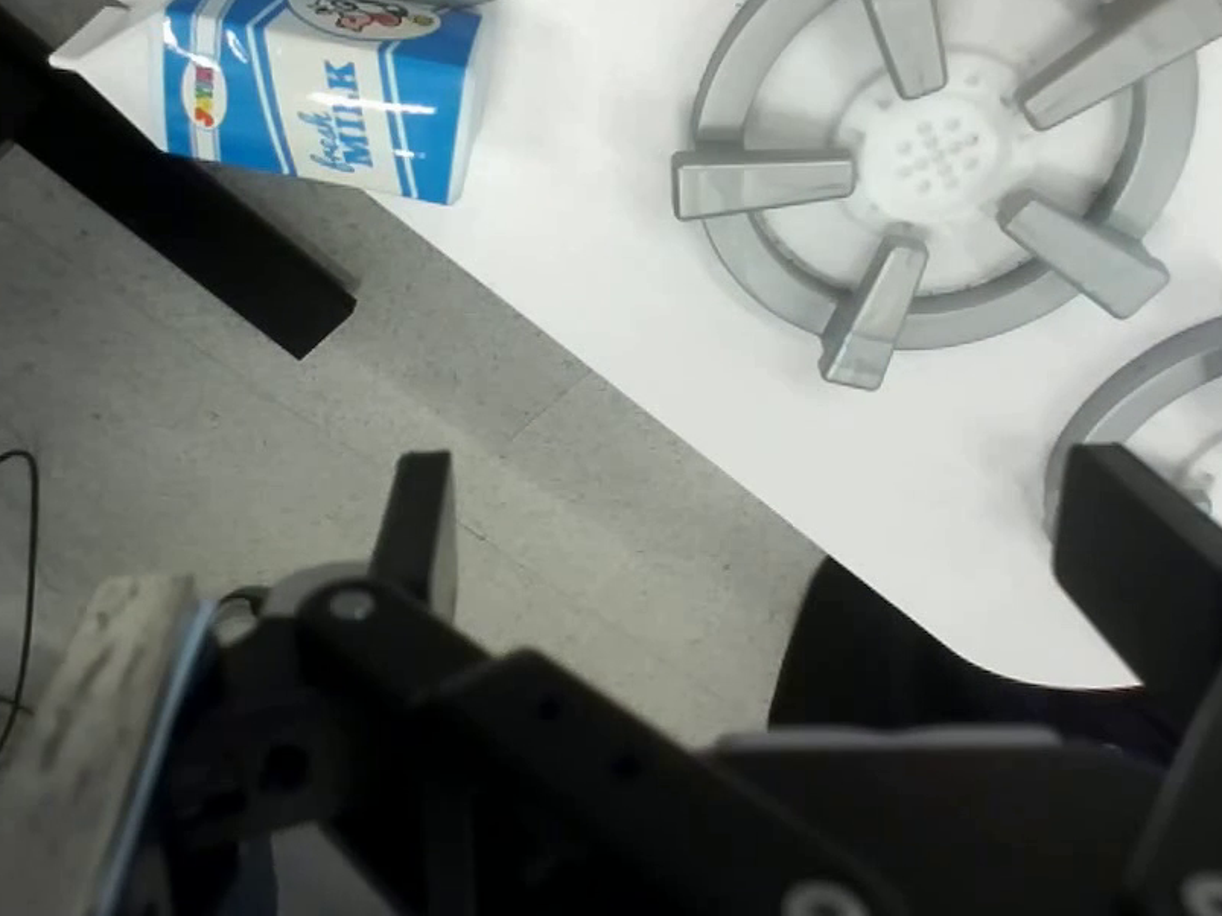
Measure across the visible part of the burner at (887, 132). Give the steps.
Actual size ≈ 13.2 cm
Edges: (702, 86), (1164, 201)
Size in pixels = √((1164 - 702)² + (201 - 86)²) = 476 px
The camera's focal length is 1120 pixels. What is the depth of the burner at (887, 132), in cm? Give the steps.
Depth = focal length × actual size / size in pixels = 1120 × 13.2 / 476 = 31.1 cm
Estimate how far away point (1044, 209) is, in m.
0.302
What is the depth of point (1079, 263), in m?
0.307
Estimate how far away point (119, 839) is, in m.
0.082
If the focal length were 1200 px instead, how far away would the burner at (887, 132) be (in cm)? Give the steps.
Depth = focal length × actual size / size in pixels = 1200 × 13.2 / 476 = 33.3 cm
